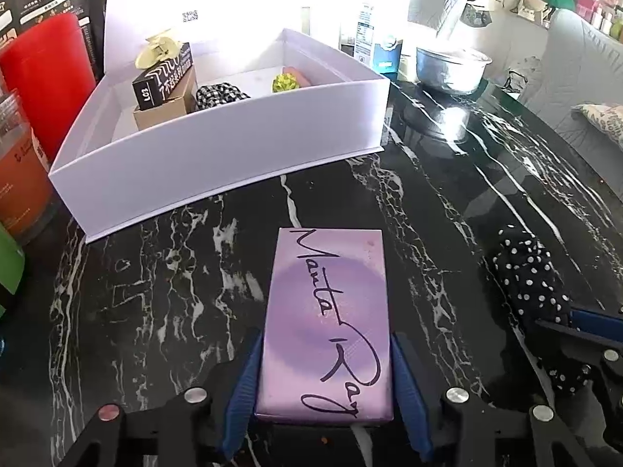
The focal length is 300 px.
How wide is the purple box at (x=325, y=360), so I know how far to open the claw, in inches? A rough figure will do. 2 in
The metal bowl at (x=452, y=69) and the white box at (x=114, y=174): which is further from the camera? the metal bowl
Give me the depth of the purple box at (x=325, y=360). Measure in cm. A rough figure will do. 11 cm
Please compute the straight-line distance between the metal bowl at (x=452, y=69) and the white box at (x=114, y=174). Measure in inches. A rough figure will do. 13 in
